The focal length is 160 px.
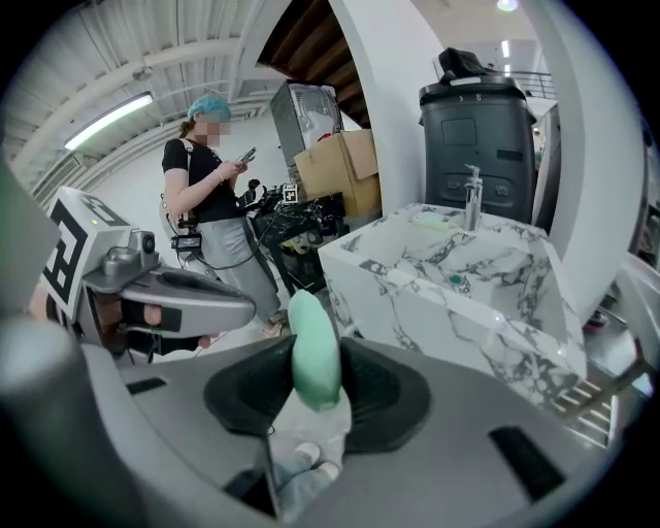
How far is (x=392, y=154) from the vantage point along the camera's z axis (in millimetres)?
692

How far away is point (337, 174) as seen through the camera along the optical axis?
0.797 metres

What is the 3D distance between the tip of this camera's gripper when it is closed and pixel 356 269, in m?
0.166

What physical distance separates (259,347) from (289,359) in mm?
22

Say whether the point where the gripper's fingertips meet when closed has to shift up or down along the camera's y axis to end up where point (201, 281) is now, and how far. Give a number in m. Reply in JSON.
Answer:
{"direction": "up", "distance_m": 0.035}

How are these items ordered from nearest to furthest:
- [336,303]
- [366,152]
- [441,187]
[336,303] < [441,187] < [366,152]

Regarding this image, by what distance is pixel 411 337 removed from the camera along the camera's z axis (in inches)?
8.13

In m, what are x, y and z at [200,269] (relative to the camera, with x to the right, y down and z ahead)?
(-0.675, 0.045, 0.733)

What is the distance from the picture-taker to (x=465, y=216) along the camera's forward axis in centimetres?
36.5

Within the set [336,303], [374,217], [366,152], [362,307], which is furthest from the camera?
[374,217]

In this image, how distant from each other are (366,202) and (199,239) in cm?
89.5

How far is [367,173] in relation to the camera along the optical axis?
76.3 cm

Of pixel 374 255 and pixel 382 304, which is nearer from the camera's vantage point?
pixel 382 304

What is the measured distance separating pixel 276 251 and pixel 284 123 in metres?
1.473

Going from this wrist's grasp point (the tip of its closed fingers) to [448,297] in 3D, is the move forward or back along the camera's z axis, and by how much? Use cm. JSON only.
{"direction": "forward", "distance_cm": 4.5}

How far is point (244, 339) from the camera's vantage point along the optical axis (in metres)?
1.133

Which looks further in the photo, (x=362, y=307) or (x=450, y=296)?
(x=362, y=307)

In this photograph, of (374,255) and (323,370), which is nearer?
(323,370)

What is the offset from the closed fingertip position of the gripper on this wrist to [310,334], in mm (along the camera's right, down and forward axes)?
(-1, -5, -11)

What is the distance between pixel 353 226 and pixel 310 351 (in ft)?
4.038

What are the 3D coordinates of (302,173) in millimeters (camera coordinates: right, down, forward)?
(-144, -634, 1032)

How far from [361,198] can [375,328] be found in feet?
2.465

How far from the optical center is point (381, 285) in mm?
219

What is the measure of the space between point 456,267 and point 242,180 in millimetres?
3224

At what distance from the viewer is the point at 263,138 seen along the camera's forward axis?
2436mm

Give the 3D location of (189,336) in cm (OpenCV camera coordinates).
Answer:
(-10.0, 5.6, 8.8)

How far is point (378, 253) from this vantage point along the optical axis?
42.9 cm
